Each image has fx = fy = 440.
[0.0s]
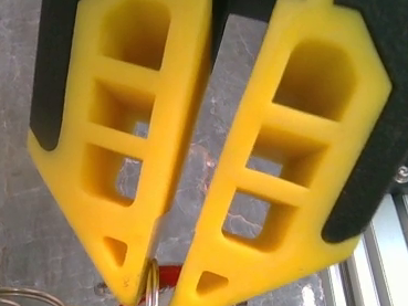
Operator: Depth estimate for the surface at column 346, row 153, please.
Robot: 6.9 centimeters
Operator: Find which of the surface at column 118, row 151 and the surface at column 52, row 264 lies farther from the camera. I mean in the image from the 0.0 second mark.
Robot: The surface at column 52, row 264
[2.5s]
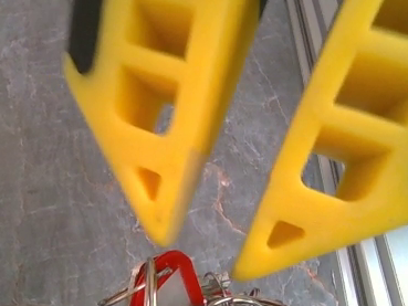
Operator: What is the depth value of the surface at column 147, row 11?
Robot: 7.2 centimeters
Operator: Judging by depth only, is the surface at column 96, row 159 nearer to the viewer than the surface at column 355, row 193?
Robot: No
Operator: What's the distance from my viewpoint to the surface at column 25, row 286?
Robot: 28.1 centimeters
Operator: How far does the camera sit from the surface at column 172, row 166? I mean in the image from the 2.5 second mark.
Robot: 7.5 centimeters
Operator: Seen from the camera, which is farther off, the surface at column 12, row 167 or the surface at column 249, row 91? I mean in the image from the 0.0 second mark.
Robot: The surface at column 12, row 167
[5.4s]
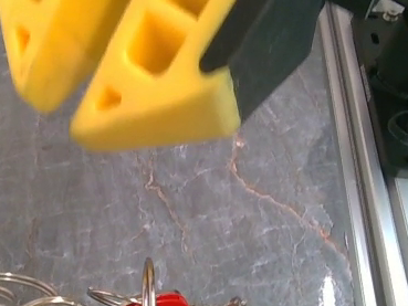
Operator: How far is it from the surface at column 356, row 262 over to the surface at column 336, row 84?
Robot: 17.3 centimeters
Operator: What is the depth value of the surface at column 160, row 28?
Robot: 8.7 centimeters
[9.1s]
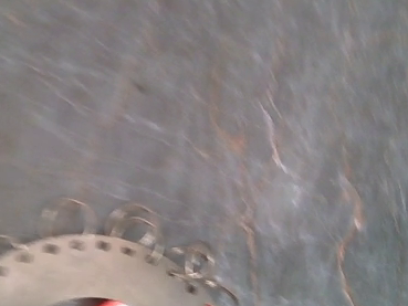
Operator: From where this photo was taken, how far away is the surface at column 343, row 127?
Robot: 29.9 centimeters
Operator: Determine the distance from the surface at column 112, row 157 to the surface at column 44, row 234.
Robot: 5.1 centimeters
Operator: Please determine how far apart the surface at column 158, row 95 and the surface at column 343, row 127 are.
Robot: 13.0 centimeters
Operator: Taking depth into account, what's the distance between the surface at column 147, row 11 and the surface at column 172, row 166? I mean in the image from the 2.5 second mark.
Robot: 2.6 centimeters
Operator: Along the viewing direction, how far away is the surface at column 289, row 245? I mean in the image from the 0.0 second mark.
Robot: 7.4 centimeters
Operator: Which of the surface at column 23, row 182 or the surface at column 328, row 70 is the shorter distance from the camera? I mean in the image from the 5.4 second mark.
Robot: The surface at column 23, row 182
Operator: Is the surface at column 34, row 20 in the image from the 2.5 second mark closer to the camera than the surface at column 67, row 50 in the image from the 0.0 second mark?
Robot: No
